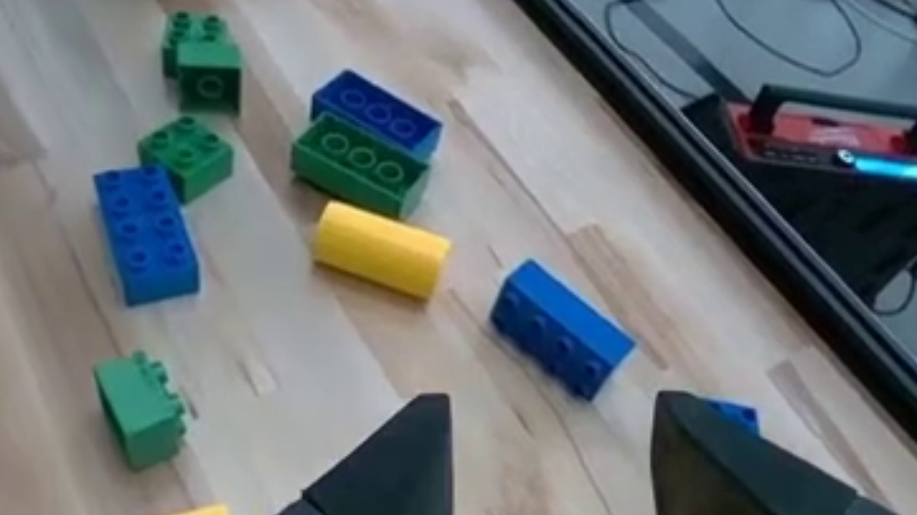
Sweeping your eyes left to right across the picture, which one do you see second, the blue block seen at (544, 315) or the yellow block seen at (382, 249)?
Options: the yellow block | the blue block
Answer:
the blue block
In a horizontally flipped, selfie-style version of this photo, is the green block seen at (143, 409) on the left or right?
Options: left | right
Answer:
right
Suppose the blue block seen at (544, 315) stays put and the green block seen at (143, 409) gets nudged toward it. Seen from the camera, does the green block seen at (143, 409) slide left or right?
Options: left | right
Answer:
right
